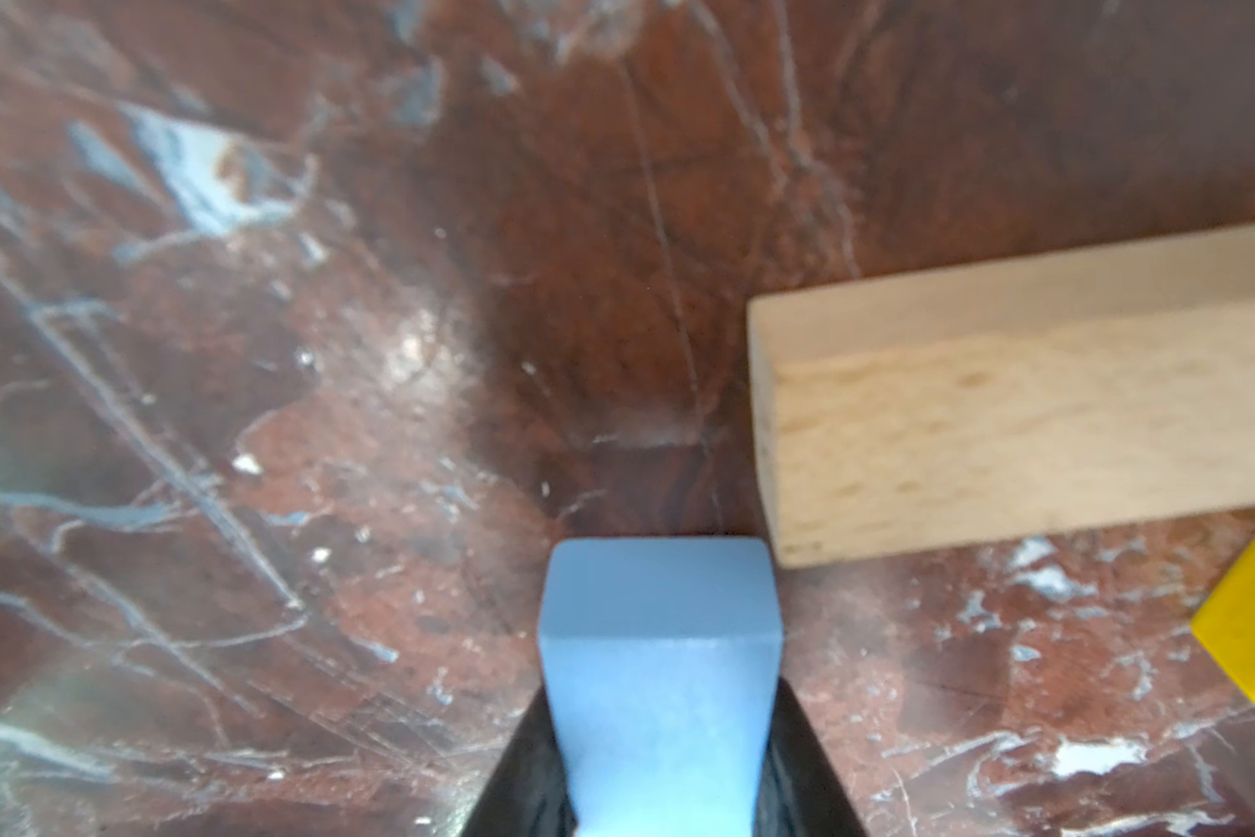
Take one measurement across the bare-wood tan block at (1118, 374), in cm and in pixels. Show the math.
True size ≈ 2.7 cm
Opposite edges: (1101, 247), (1138, 520)
Size in the image = √((1138 - 1101)² + (520 - 247)²) = 275 px
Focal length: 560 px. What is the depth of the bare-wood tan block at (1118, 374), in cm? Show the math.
Depth = focal length × true size / size in the image = 560 × 2.7 / 275 = 5.5 cm
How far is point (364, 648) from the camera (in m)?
0.088
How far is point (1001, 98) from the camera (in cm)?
5.1
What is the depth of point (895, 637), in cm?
9.2
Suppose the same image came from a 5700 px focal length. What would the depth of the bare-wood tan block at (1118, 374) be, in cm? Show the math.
Depth = focal length × true size / size in the image = 5700 × 2.7 / 275 = 56.0 cm
